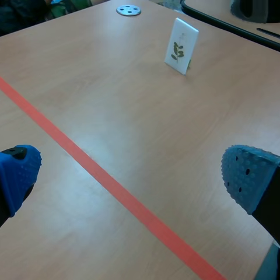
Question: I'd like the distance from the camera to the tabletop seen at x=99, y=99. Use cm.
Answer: About 43.0 centimeters

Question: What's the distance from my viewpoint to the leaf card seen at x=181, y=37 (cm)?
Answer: About 45.8 centimeters

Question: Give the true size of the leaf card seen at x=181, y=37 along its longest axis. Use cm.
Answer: About 9.1 centimeters

